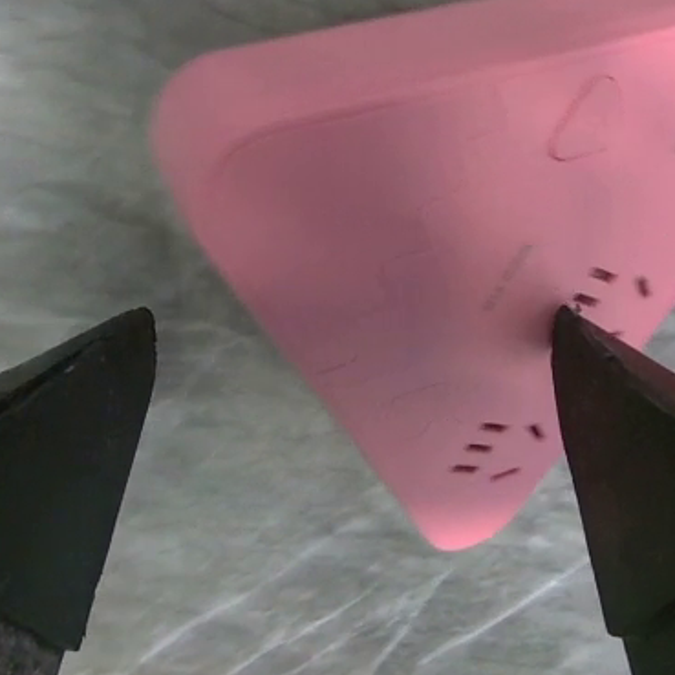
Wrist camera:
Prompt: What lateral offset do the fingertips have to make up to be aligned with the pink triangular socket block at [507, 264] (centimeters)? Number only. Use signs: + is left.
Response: -3.0

